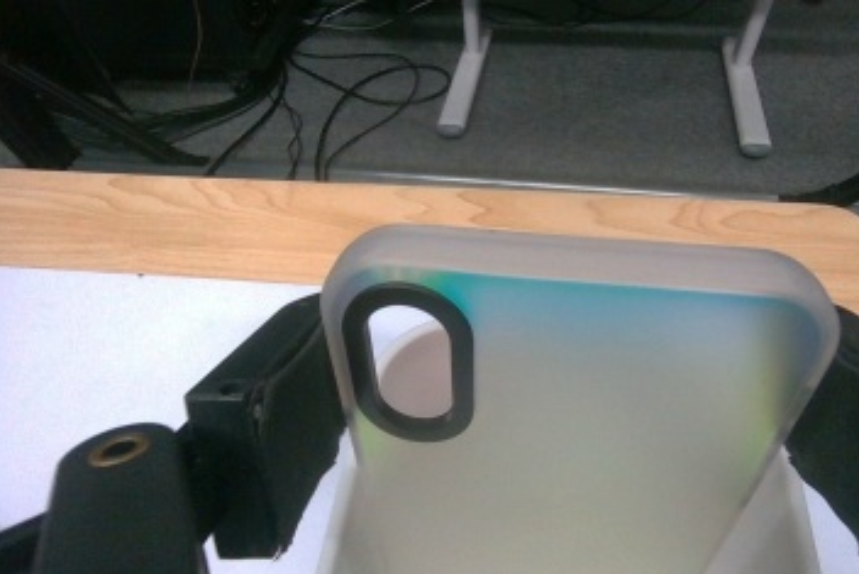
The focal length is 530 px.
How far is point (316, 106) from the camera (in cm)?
145.1
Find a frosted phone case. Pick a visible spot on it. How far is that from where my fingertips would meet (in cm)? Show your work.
Where the fingertips would meet: pixel (543, 323), depth ~ 11.2 cm
Frosted phone case: pixel (645, 348), depth ~ 7.0 cm
Forward = object depth - fingertip depth = 7.0 - 11.2 = -4.2 cm
Right of the fingertips ~ 1.0 cm
Down from the fingertips ~ 0.1 cm
Distance = sqrt(forward**2 + right**2 + down**2) = sqrt((-4.2)**2 + 1.0**2 + 0.1**2) = 4.3 cm
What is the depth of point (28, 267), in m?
0.306
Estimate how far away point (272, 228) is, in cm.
32.0
